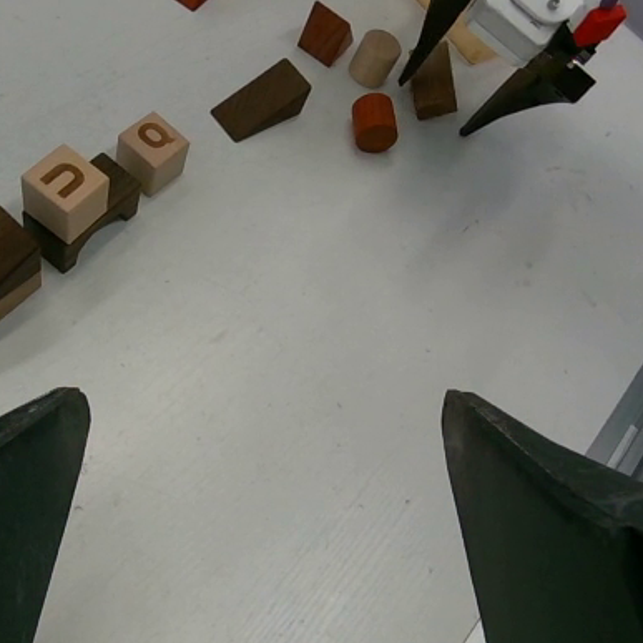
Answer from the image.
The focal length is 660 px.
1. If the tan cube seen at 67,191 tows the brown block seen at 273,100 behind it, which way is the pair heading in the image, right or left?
left
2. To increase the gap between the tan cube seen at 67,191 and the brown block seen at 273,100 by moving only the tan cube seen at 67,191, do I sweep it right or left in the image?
left
